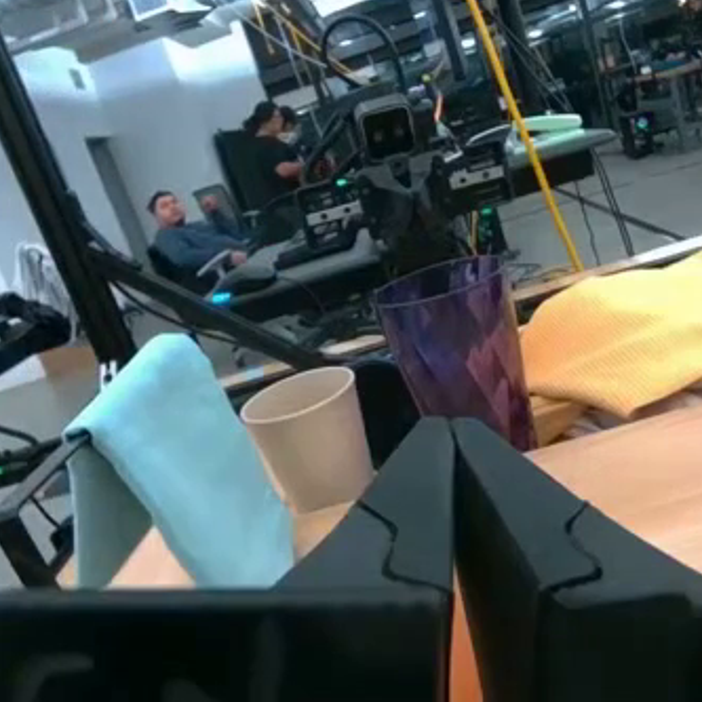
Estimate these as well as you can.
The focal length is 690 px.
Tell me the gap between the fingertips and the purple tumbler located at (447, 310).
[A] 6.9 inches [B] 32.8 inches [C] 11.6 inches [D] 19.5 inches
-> C
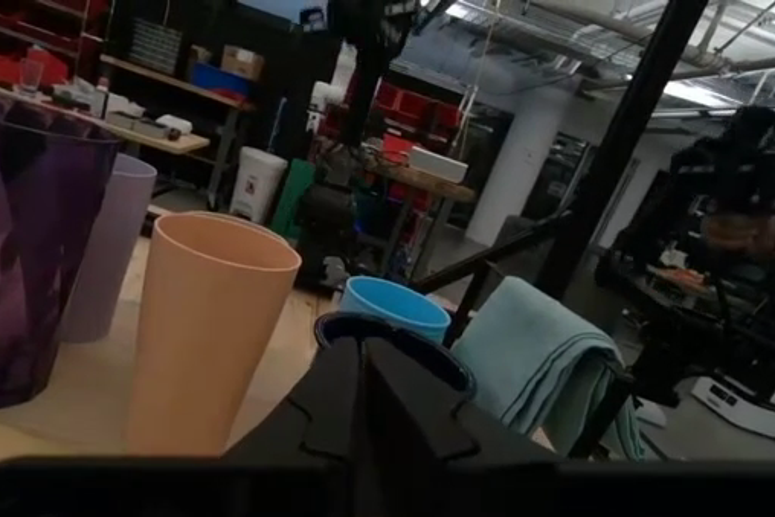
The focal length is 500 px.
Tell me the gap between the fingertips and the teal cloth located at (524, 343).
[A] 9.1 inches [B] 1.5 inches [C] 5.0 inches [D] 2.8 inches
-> A
